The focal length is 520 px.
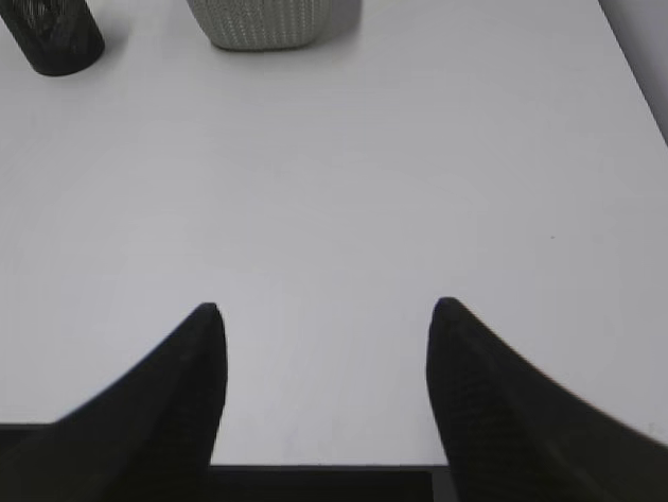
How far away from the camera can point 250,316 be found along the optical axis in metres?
0.37

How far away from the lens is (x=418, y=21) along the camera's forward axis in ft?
1.75

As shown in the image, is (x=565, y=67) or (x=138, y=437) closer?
(x=138, y=437)

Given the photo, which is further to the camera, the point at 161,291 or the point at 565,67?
the point at 565,67

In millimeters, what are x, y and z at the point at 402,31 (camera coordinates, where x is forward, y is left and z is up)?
(528, -70, 225)

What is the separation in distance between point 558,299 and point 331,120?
0.24 m

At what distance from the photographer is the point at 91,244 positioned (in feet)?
1.34

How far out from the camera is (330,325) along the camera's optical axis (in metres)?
0.36

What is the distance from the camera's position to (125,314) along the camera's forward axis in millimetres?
375

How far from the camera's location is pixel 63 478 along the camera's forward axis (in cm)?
6.1

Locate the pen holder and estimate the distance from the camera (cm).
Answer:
(51,34), 48.9 cm

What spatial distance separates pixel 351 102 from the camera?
477 millimetres

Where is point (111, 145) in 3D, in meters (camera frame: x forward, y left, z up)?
(0.464, 0.198, 0.094)

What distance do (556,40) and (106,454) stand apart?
0.55m

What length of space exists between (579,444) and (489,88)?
45.7 centimetres

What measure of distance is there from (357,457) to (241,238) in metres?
0.18

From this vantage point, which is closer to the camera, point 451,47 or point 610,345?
point 610,345

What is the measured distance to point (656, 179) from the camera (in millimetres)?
408
